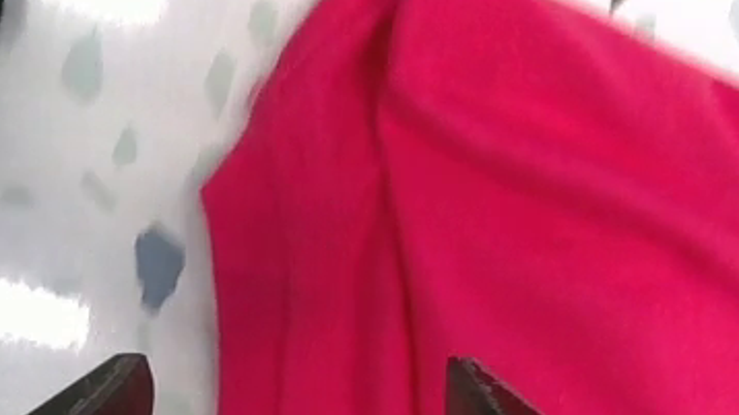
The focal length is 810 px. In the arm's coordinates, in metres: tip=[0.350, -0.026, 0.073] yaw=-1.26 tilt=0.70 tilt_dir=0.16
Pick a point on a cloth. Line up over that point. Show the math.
Cloth: pixel (723, 285)
Spot straight below the gripper: (274, 303)
Error right in the picture ≈ 0.120 m
Error up in the picture ≈ 0.002 m
Picture right, in the arm's axes = (cos(yaw), sin(yaw)) = (cos(-1.26), sin(-1.26)) = (0.306, -0.952)
Picture up, in the arm's axes = (-sin(yaw), cos(yaw)) = (0.952, 0.306)
Move = error right · picture right + error up · picture up = 0.120 · (0.306, -0.952) + 0.002 · (0.952, 0.306) = (0.039, -0.114) m
New position = tip + move = (0.350, -0.026) + (0.039, -0.114) = (0.389, -0.140) m
Distance to move = √(0.039² + (-0.114)²) = 0.120 m
Lined up to begin with (within 0.02 m)? 0.120 ≥ 0.02, so no
